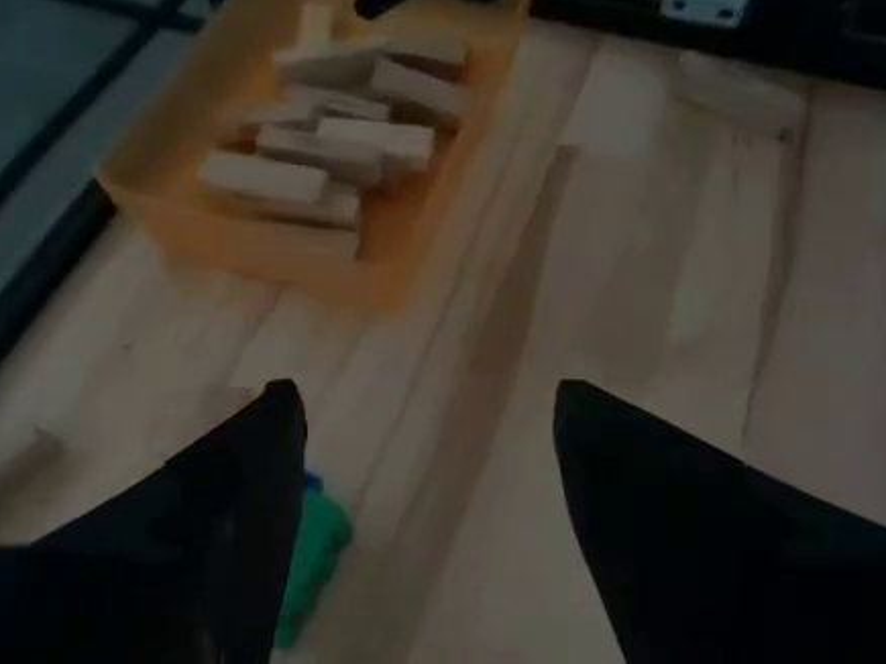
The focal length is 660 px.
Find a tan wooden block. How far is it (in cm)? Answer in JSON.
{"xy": [247, 176], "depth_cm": 38.1}
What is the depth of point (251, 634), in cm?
7.6
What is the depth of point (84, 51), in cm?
180.9
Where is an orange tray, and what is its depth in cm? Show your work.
Position in the image: (225, 80)
Edge pixels: (189, 50), (470, 155)
Apparent span = sqrt((470 - 189)^2 + (155 - 50)^2) = 300 px
Actual span: about 19.0 cm
Depth = focal length * actual span / apparent span = 660 * 19.0 / 300 = 41.8 cm
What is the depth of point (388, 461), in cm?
33.3
